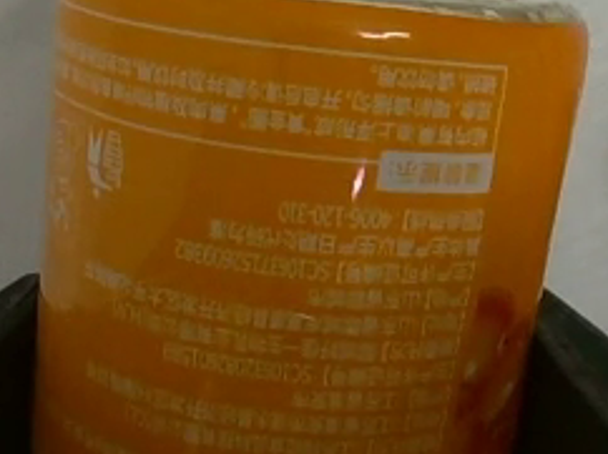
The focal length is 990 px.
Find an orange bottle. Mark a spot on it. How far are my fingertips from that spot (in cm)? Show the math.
Where the fingertips would meet: pixel (274, 299), depth: about 14.9 cm
Orange bottle: pixel (310, 151), depth: about 9.3 cm
Forward = object depth - fingertip depth = 9.3 - 14.9 = -5.6 cm
Right of the fingertips: about 0.6 cm
Down from the fingertips: about -2.0 cm
Distance = sqrt(forward^2 + right^2 + down^2) = sqrt((-5.6)^2 + 0.6^2 + (-2.0)^2) = 6.0 cm
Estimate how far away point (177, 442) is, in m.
0.101
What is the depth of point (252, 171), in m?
0.094
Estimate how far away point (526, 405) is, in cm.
11.9
